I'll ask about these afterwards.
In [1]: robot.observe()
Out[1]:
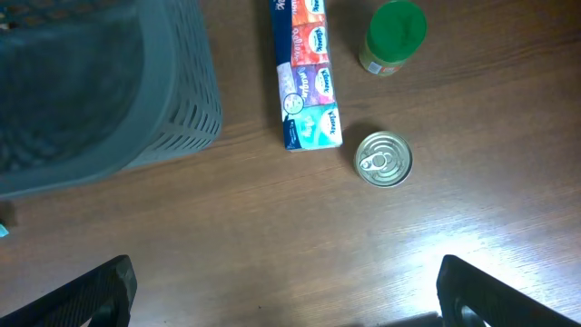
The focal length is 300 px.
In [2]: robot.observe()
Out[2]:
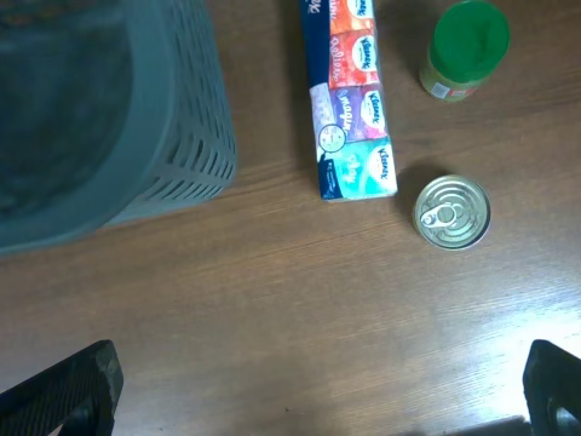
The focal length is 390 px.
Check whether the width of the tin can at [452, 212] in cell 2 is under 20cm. yes
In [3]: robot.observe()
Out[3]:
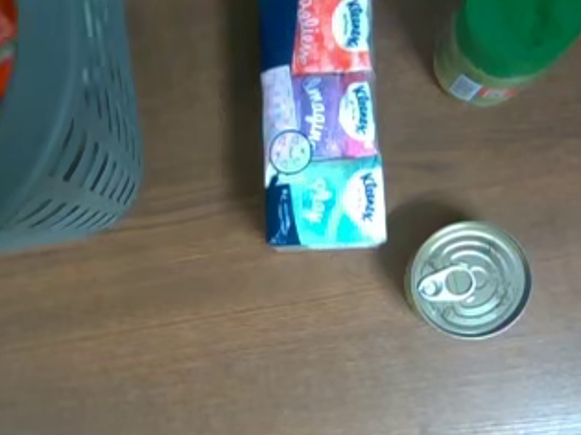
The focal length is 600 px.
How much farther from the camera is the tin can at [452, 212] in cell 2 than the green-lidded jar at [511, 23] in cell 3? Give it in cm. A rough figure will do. 6cm
